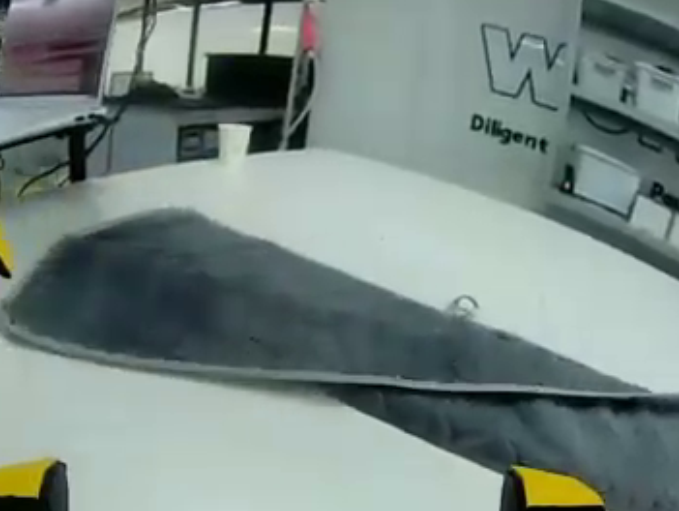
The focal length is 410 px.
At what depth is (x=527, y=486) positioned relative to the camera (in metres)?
0.087

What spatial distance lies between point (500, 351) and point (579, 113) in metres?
2.496

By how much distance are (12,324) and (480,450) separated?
349 mm

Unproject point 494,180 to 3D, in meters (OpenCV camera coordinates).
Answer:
(1.035, -0.496, 2.560)

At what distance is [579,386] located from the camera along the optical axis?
0.987 feet

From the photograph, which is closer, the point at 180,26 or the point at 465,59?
the point at 465,59

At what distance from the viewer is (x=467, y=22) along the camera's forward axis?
2.327m

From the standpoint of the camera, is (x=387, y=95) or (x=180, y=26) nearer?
(x=387, y=95)

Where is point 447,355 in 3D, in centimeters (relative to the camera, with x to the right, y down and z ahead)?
(8.7, 7.6, 31.0)

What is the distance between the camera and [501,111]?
7.926 ft

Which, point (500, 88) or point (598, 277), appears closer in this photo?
point (598, 277)

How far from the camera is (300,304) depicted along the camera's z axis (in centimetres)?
34.1

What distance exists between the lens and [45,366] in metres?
0.218

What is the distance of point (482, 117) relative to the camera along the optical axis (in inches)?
97.93

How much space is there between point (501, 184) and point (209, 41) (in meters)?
3.395

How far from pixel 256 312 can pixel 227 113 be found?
2.426 m

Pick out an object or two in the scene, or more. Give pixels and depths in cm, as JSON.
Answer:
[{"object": "laptop", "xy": [53, 45], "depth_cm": 48.2}]

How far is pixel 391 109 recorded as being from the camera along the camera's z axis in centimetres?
271.0
